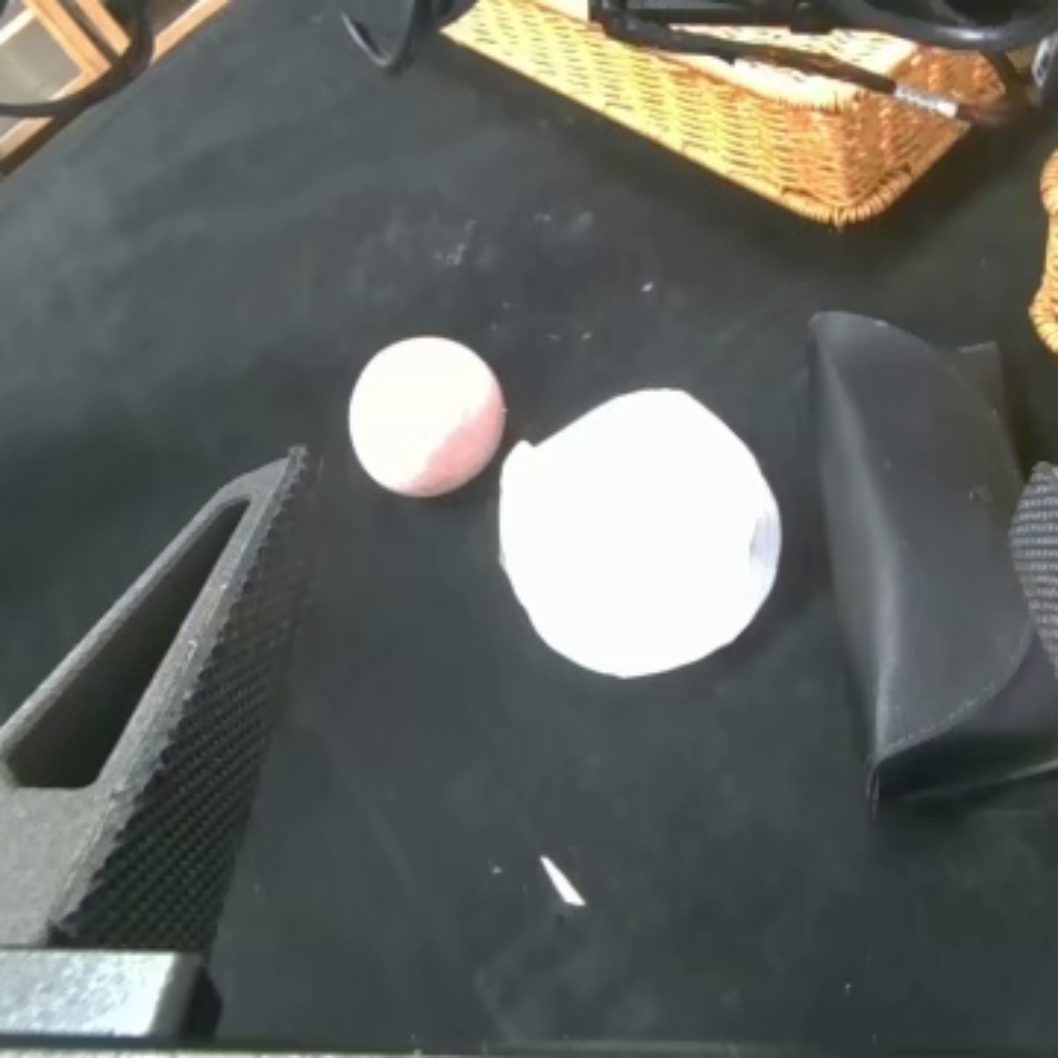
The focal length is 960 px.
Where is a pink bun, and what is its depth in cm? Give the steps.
Position in the image: (430, 398)
Edges: (427, 339), (427, 495)
Apparent span = 495 - 339 = 156 px
Physical span ≈ 6.7 cm
Distance from the camera = focal length × physical span / apparent span = 960 × 6.7 / 156 = 41.2 cm
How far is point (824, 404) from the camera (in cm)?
35.0
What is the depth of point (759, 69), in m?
0.396
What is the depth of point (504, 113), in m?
0.553
